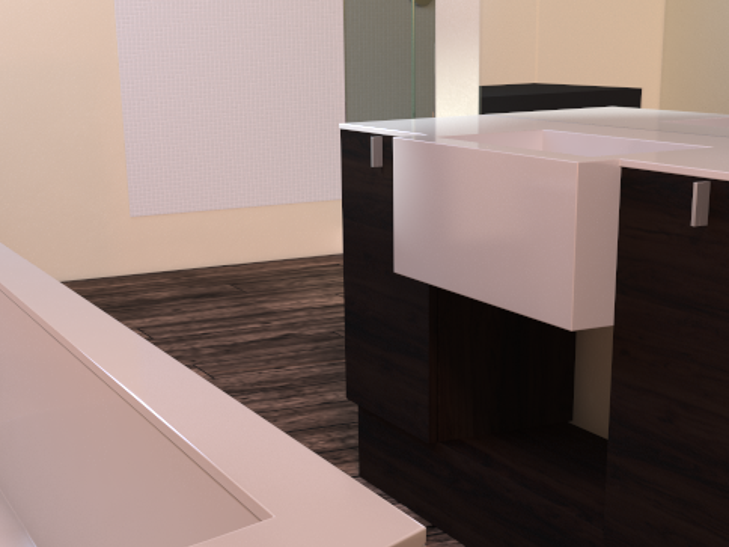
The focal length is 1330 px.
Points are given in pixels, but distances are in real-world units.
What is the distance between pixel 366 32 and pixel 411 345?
3.45 meters

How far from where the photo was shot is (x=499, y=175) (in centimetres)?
231

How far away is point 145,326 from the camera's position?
495 centimetres

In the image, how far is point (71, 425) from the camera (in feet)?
6.13

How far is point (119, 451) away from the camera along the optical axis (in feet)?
5.34

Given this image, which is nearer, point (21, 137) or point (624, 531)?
point (624, 531)

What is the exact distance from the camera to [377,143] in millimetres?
2862

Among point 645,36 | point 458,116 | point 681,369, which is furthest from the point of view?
point 458,116

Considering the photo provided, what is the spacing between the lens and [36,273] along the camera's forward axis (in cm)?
235

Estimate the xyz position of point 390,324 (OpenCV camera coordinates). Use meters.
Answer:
(0.06, 0.11, 2.92)

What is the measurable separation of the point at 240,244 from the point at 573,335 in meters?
3.47

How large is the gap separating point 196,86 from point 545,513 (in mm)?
3903

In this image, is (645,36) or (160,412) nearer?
(160,412)

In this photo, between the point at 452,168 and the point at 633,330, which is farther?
the point at 452,168

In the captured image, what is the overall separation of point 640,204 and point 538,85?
3.05 feet

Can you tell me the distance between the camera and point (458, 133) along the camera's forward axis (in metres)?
2.69

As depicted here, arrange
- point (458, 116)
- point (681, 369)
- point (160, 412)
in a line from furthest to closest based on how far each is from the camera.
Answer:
point (458, 116) → point (681, 369) → point (160, 412)

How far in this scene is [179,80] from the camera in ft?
19.6

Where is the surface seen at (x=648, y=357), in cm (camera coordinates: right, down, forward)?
(44, 13, 212)

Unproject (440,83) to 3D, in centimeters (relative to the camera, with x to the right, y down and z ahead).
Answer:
(19, -47, 339)

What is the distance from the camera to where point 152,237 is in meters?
6.04

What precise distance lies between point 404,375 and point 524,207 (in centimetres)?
74

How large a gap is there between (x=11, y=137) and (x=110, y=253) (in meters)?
0.67
